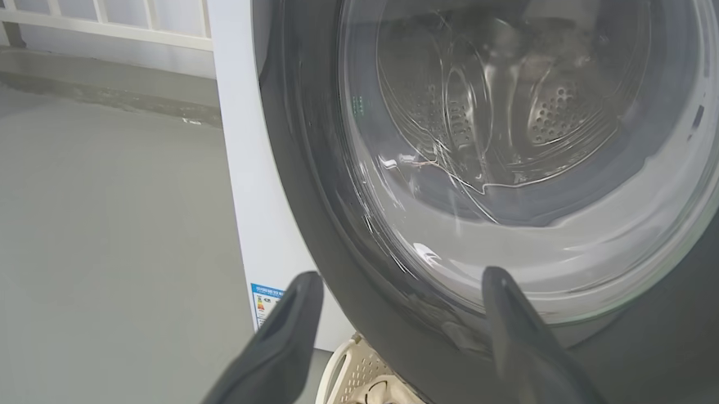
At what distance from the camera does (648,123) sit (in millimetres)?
353

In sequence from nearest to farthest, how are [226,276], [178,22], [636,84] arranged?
[636,84] → [226,276] → [178,22]

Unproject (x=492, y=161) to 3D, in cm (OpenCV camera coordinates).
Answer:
(14.5, -4.5, 43.4)

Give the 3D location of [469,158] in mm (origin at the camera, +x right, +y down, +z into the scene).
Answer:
(120, -48, 439)

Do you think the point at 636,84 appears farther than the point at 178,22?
No

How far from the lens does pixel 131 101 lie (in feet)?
4.178

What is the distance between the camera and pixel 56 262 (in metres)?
0.790

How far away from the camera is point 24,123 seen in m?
1.248

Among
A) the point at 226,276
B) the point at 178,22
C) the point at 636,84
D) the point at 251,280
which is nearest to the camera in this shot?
the point at 636,84

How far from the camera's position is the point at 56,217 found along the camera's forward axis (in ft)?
2.935

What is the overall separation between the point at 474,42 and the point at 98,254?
77.7 cm

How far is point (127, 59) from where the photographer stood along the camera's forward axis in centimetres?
136.8

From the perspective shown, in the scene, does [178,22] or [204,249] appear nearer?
[204,249]

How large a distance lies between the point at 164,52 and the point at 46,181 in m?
0.545

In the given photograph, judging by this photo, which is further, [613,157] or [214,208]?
[214,208]

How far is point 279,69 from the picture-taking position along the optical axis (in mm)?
383

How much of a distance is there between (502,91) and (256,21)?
24.1cm

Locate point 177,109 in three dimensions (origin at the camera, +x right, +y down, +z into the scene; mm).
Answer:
(-535, -275, 1277)

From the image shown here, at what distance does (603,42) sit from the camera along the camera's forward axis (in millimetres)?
349

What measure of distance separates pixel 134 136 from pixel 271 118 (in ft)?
3.230

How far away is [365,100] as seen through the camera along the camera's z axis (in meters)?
0.415

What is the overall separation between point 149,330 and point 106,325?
6.9 centimetres

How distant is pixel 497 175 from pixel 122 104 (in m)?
1.244
